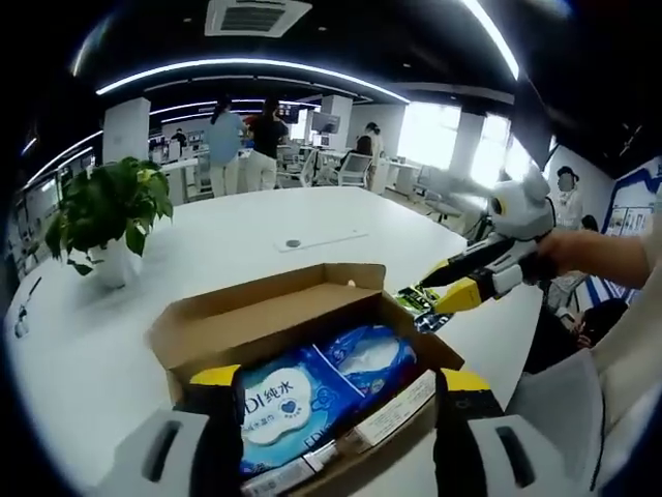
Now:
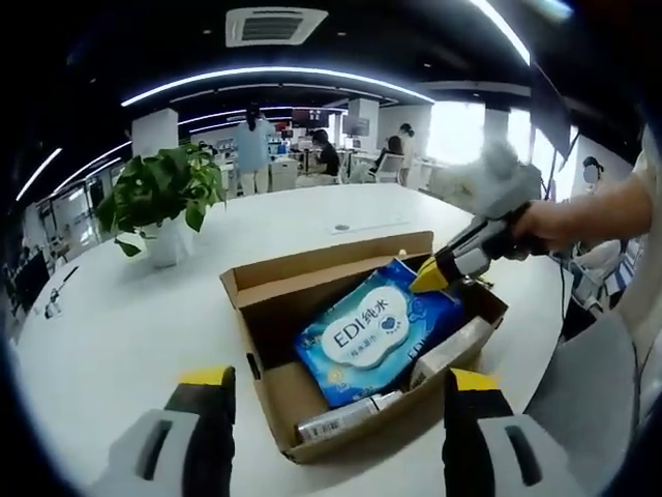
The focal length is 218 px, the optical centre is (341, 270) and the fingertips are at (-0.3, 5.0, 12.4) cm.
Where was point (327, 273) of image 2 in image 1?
[266, 310]
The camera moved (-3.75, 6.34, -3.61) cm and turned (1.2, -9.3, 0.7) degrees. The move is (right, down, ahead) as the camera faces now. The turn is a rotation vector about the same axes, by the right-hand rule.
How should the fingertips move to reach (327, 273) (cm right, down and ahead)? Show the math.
Same point in image 1: (266, 310)
Lens distortion: small
With the camera's turn undone = (266, 310) rotated by (-1.2, 9.3, -0.7) degrees = (304, 314)
Shift in y = 314 - 273 = 41 px
Pixels from centre = 314 - 270 = 44 px
Depth = (focal length * move down - pixels from centre * move ahead) / shift = (218 * 6.34 - 44 * (-3.61)) / 41 = (1382.12 - (-158.84)) / 41 = 1540.96 / 41 = 37.6 cm
Right of the camera = (x - centre x) * depth / focal length = (327 - 341) * 37.6 / 218 = -2.4 cm
Down from the camera = (y - centre y) * depth / focal length = (273 - 270) * 37.6 / 218 = 0.5 cm
Offset = (right, down, depth) - fingertips = (-2.4, 0.5, 37.6) - (-0.3, 5.0, 12.4) = (-2.1, -4.5, 25.2) cm
If I closed now, would that point be between the fingertips? no
